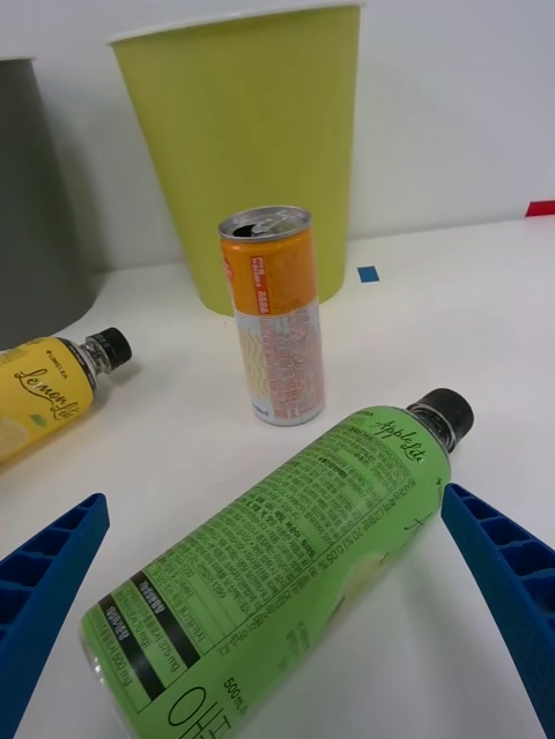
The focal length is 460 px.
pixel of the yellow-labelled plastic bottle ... x=39, y=393
